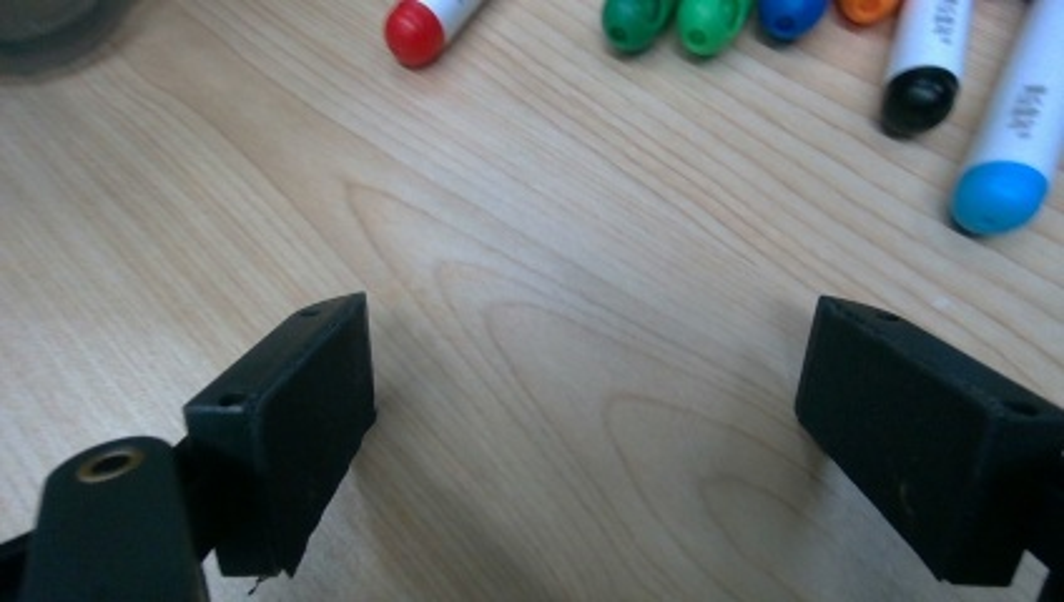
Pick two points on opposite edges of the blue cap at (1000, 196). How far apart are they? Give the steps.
True size ≈ 1.4 cm
Opposite edges: (1000, 161), (1000, 232)
Size in pixels = 232 − 161 = 71 px
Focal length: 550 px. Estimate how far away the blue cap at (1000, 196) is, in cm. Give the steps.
Distance from the camera = focal length × true size ÷ size in pixels = 550 × 1.4 ÷ 71 = 10.8 cm
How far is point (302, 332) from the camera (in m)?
0.073
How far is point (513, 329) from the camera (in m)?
0.109
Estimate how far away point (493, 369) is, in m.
0.106
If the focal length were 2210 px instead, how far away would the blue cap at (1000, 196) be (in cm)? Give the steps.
Distance from the camera = focal length × true size ÷ size in pixels = 2210 × 1.4 ÷ 71 = 43.6 cm
